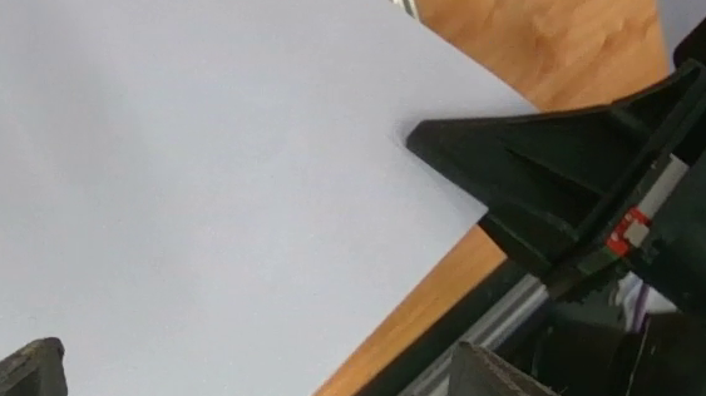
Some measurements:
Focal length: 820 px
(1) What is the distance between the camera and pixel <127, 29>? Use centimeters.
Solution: Approximately 35.3 cm
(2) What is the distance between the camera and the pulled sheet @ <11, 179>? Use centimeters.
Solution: Approximately 31.8 cm
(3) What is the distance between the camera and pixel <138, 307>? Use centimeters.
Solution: Approximately 36.1 cm
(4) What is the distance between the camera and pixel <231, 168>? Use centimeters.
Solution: Approximately 39.6 cm
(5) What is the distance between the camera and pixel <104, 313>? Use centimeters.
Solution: Approximately 34.9 cm
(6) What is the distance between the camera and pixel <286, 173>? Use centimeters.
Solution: Approximately 42.0 cm
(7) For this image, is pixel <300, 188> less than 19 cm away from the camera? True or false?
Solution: False
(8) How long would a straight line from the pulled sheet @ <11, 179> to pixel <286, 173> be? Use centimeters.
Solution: Approximately 14.5 cm
